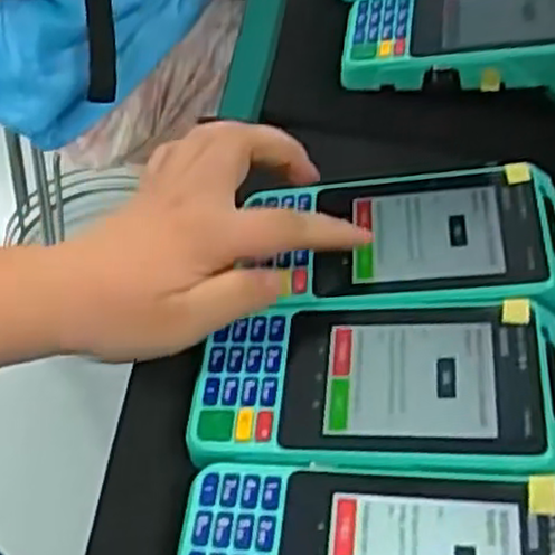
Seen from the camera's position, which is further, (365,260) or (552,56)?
(552,56)

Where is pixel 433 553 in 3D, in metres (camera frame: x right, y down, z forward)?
(0.054, 0.096, 0.302)

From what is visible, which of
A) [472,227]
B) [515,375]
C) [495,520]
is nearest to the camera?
[495,520]

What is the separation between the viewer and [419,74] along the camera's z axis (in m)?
0.497

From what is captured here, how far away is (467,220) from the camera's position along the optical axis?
1.284 feet

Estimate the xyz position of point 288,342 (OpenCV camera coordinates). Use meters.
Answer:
(0.004, 0.029, 0.370)

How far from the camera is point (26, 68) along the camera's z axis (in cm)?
71.2

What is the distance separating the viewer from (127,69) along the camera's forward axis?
73.3 cm

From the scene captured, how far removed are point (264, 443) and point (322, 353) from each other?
0.050m

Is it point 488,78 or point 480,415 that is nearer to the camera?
point 480,415

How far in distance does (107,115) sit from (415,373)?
49.6 centimetres

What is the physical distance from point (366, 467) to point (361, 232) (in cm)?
10.6

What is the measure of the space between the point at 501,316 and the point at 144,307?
14.6 cm

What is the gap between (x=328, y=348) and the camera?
0.362m

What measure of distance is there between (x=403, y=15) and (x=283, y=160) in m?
0.201

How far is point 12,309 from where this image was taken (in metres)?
0.348

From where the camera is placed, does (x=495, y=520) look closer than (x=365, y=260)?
Yes

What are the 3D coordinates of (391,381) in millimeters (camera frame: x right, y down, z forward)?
(45, 42, 346)

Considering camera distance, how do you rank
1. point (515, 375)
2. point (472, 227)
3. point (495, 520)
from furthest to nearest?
1. point (472, 227)
2. point (515, 375)
3. point (495, 520)

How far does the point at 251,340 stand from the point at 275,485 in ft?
0.224

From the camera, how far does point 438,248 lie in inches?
15.33

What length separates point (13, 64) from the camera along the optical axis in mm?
716

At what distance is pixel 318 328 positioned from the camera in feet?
1.228
